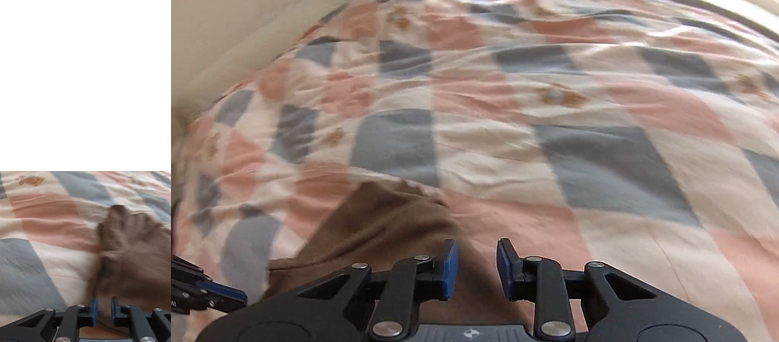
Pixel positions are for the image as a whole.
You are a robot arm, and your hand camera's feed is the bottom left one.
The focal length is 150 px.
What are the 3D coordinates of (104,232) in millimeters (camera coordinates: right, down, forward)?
(36, -46, 277)

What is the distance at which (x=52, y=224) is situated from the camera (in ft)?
0.874

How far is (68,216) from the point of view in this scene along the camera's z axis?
287mm

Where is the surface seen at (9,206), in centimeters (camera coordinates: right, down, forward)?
(-15.8, -10.3, 25.9)

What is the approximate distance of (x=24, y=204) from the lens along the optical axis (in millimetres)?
265

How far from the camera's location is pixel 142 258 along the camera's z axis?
22.3 centimetres

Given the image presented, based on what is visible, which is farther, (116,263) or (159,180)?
(159,180)

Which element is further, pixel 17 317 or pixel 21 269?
pixel 21 269

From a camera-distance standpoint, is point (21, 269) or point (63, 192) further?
point (63, 192)

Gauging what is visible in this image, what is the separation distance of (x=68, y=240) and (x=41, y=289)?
110 mm

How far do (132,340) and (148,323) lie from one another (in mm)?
16

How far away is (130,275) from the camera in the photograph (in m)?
0.200

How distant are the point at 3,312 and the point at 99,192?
1.087 feet

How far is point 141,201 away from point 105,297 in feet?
1.145

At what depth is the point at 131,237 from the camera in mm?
250

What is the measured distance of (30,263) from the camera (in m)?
0.209

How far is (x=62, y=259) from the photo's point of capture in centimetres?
23.5

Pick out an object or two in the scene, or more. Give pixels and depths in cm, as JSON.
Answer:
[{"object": "checked bedspread", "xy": [11, 261], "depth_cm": 19.9}, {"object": "brown garment", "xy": [143, 261], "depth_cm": 21.9}]
